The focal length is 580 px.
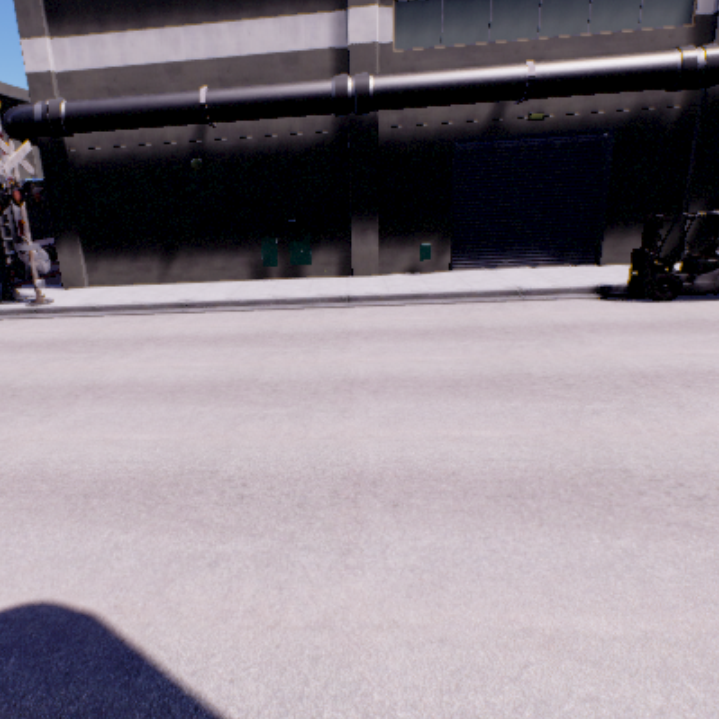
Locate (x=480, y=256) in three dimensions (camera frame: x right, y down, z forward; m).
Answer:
(4.14, -3.64, 21.64)

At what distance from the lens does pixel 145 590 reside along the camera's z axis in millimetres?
5002

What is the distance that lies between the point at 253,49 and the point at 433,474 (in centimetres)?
1724

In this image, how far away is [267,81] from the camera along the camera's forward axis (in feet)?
63.7

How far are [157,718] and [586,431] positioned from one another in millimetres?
6699

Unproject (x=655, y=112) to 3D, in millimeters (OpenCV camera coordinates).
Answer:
(9229, -7855, 20330)

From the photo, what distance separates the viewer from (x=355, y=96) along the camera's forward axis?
1827 cm

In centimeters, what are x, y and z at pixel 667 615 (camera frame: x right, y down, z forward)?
(242, 207, 499)

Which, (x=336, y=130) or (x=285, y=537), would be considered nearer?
(x=285, y=537)

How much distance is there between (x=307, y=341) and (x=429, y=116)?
34.8ft

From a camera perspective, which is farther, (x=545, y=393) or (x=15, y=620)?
(x=545, y=393)

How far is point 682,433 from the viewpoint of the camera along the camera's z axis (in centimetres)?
847

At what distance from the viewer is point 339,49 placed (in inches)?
758

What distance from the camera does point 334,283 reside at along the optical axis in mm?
19885

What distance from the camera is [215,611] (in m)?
4.78

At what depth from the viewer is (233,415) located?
911 cm

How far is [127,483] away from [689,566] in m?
6.00

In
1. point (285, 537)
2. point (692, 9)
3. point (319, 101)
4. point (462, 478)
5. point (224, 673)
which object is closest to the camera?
point (224, 673)

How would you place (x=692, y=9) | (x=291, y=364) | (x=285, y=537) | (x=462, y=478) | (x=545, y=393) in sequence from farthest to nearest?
(x=692, y=9)
(x=291, y=364)
(x=545, y=393)
(x=462, y=478)
(x=285, y=537)

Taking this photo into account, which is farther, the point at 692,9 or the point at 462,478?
the point at 692,9

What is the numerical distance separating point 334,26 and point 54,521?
18297 mm

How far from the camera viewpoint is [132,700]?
153 inches

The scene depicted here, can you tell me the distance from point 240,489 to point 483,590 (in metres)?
3.02
